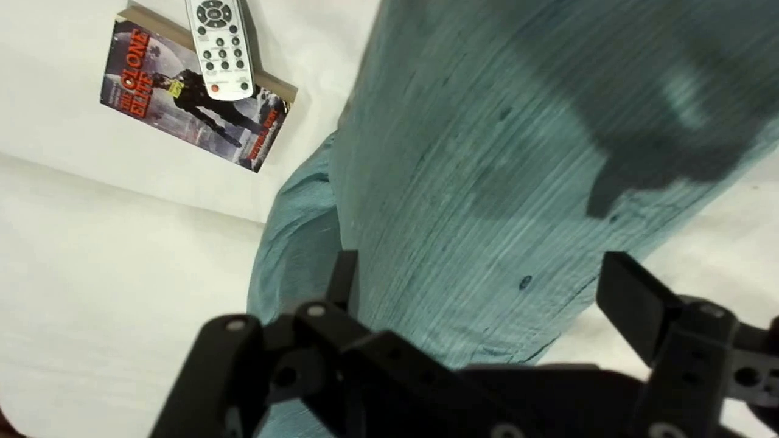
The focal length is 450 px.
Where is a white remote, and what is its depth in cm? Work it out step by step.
Position in the image: (217, 28)
Endpoints: (197, 53), (246, 43)
Apparent span = sqrt((246 - 197)^2 + (53 - 43)^2) = 50 px
True span ≈ 4.7 cm
Distance from the camera = focal length * true span / apparent span = 450 * 4.7 / 50 = 42.3 cm
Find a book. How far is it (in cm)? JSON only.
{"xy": [153, 90], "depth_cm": 45.4}
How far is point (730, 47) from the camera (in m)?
0.146
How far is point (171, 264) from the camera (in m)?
0.673
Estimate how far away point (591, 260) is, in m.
0.197
